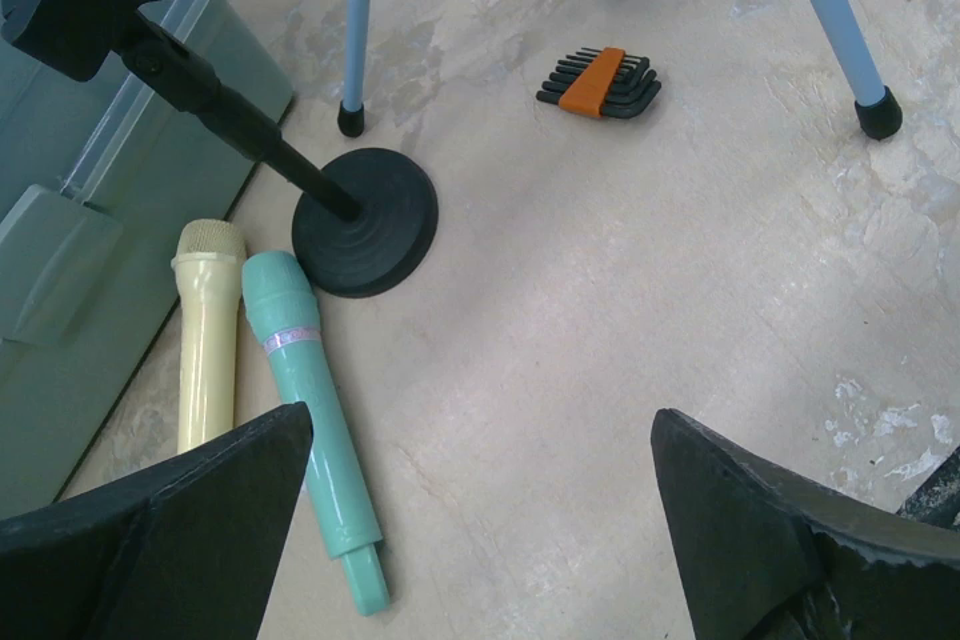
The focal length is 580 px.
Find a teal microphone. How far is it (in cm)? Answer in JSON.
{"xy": [283, 314], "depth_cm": 36.7}
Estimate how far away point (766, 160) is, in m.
0.339
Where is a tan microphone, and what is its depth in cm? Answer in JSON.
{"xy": [208, 260], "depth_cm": 38.9}
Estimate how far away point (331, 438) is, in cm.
34.6
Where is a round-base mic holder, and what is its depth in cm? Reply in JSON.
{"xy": [358, 254], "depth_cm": 38.7}
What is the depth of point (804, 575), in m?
0.074
